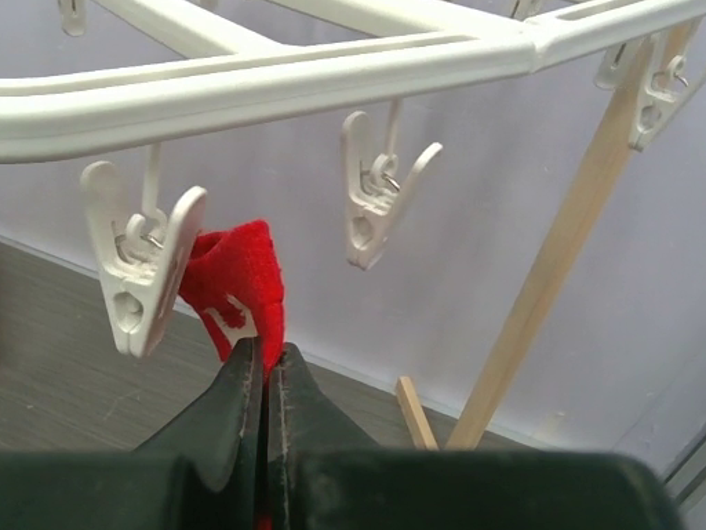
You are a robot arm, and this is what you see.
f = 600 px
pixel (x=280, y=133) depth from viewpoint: 62 centimetres
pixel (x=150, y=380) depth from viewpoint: 65 centimetres
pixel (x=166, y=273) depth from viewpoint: 14 centimetres
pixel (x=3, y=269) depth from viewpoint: 74 centimetres
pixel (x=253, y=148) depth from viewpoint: 63 centimetres
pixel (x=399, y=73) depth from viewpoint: 17 centimetres
